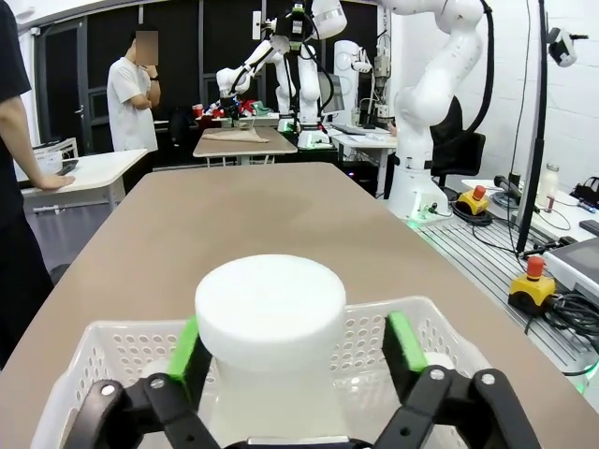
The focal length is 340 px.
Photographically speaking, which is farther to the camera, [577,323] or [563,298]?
[563,298]

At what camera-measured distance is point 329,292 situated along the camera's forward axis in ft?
0.39

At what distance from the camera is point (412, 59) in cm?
397.4

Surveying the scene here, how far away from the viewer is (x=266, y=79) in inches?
182.37

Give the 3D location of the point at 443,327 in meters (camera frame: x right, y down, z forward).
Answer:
(0.112, 0.075, 0.238)

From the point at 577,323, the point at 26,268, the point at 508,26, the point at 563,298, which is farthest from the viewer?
the point at 508,26

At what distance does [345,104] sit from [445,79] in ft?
7.79

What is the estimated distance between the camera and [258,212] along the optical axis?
2.195ft

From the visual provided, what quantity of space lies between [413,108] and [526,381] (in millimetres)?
739

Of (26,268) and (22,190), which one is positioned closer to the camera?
(26,268)

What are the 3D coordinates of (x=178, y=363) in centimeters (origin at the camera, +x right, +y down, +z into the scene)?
(-4.2, 4.7, 10.8)

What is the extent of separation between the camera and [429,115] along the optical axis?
2.632ft

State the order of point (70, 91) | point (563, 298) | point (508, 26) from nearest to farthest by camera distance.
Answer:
point (563, 298)
point (508, 26)
point (70, 91)

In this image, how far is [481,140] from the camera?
240.1 centimetres

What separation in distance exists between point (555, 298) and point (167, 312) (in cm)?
71.3

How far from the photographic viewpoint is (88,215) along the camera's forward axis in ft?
10.93

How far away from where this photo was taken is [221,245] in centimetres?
53.4

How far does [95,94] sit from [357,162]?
4126 mm

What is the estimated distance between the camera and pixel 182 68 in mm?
4405

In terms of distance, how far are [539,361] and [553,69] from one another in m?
2.86

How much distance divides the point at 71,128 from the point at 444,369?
5842mm

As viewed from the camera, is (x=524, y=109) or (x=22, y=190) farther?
(x=524, y=109)

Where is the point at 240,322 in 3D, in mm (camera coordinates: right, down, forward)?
(-18, 29, 104)
